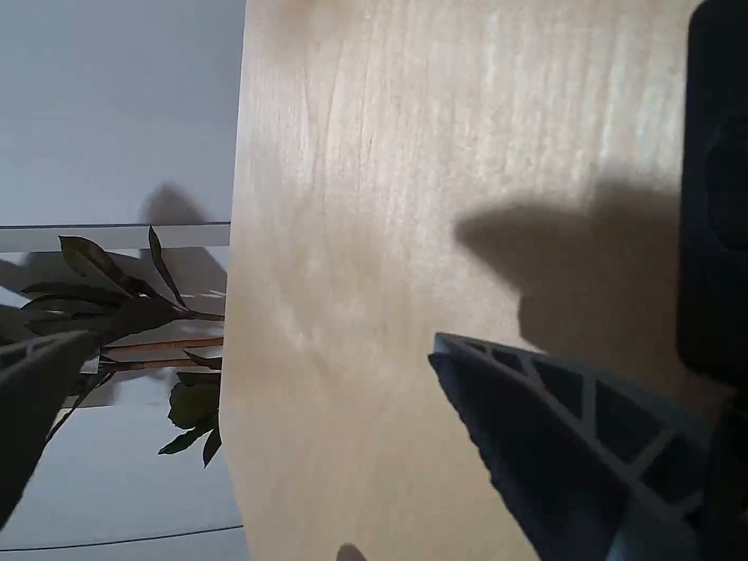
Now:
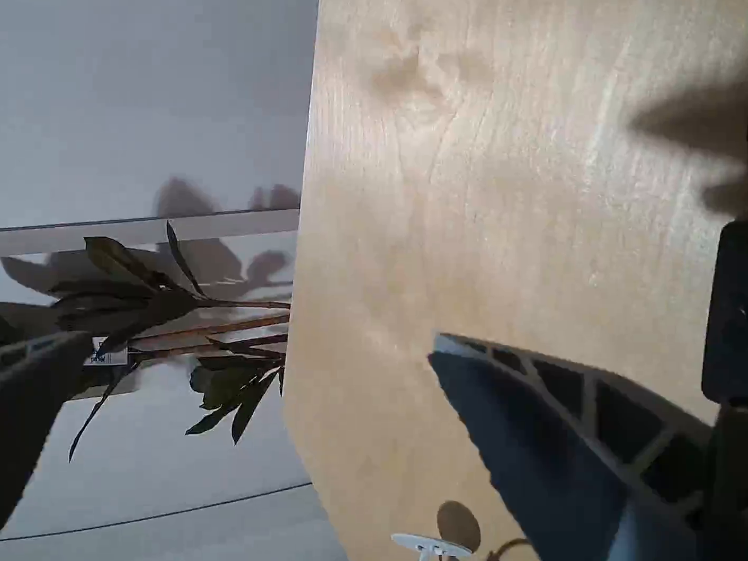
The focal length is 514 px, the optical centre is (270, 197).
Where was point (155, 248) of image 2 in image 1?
[137, 254]
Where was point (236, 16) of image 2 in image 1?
[234, 20]
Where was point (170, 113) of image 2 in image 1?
[163, 116]
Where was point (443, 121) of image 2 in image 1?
[342, 26]
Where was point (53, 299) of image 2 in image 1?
[25, 300]
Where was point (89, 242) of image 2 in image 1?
[65, 242]
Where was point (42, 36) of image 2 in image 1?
[34, 31]
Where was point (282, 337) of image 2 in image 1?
hidden
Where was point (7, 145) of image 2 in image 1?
out of view
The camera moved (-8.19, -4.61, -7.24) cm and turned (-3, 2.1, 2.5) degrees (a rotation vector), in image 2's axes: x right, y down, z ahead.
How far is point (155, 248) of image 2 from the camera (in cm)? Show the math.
Match in image 1: (137, 254)
Lens distortion: small
Without the rotation = (137, 254) rotated by (3, -2.1, -2.5) degrees = (119, 234)
Parallax in x = 119 - 155 = -36 px
Pixels from centre = 119 - 270 = -151 px
Depth = (focal length * move right - pixels from centre * move ahead) / parallax = (514 * (-8.19) - (-151) * (-7.24)) / (-36) = (-4209.66 - 1093.24) / (-36) = -5302.9 / (-36) = 147.3 cm
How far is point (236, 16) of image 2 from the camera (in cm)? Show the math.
Match in image 1: (234, 20)
Lens distortion: small
Without the rotation = (234, 20) rotated by (3, -2.1, -2.5) degrees = (206, -9)
Parallax in x = 206 - 236 = -30 px
Pixels from centre = 206 - 270 = -64 px
Depth = (focal length * move right - pixels from centre * move ahead) / parallax = (514 * (-8.19) - (-64) * (-7.24)) / (-30) = (-4209.66 - 463.36) / (-30) = -4673.02 / (-30) = 155.8 cm
